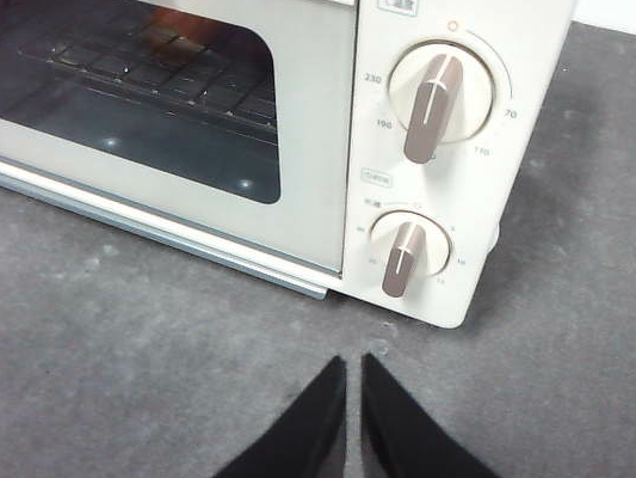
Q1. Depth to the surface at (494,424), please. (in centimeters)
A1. 26.2 cm

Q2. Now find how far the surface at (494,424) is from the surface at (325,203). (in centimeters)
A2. 13.8 cm

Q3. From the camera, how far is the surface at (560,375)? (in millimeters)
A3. 281 mm

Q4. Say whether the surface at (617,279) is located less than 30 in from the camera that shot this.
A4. Yes

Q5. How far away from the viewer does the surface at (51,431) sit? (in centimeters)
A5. 25.8 cm

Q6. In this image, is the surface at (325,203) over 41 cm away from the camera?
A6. No

